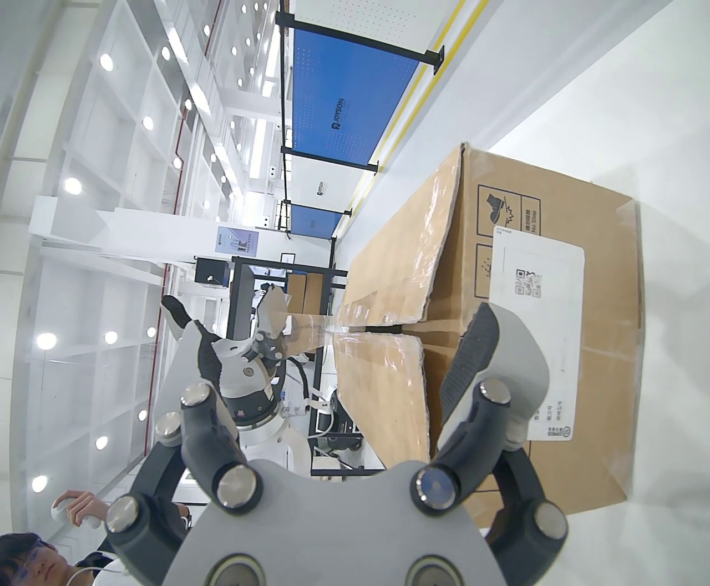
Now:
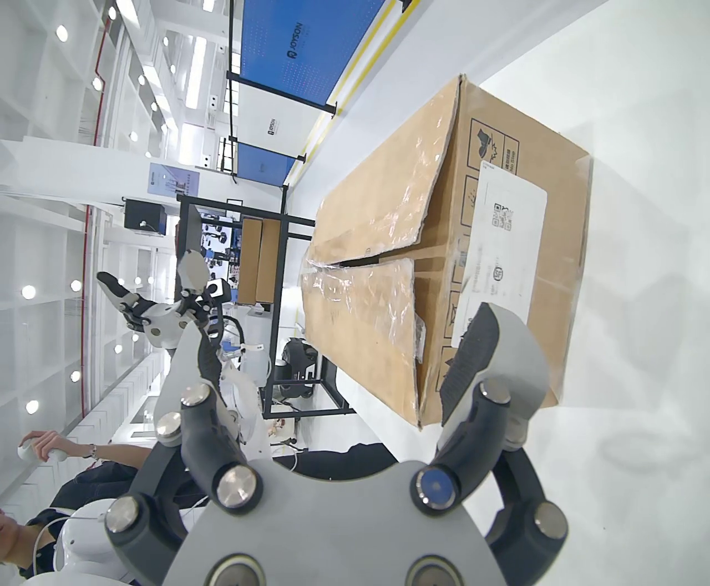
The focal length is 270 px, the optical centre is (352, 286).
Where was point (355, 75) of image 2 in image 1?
[394, 135]
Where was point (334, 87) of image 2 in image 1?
[375, 149]
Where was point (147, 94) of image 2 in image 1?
[218, 169]
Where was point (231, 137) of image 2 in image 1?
[285, 200]
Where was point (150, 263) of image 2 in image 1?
[215, 312]
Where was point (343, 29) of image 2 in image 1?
[380, 98]
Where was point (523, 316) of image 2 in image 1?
[570, 396]
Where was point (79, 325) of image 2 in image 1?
[150, 370]
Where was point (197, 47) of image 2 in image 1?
[258, 127]
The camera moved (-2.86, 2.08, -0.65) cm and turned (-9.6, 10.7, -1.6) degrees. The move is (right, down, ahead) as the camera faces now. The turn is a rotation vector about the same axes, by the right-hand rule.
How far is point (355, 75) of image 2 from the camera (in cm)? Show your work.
Match in image 1: (394, 135)
Lens distortion: too large to triangulate
Estimated depth ~ 199.3 cm
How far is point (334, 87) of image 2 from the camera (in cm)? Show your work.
Match in image 1: (375, 149)
Lens distortion: small
Without the rotation = (375, 149) rotated by (9.6, -10.7, 1.6) degrees = (329, 86)
Shift in x = 329 - 334 = -5 px, too small to triangulate
Estimated depth ~ 213.2 cm
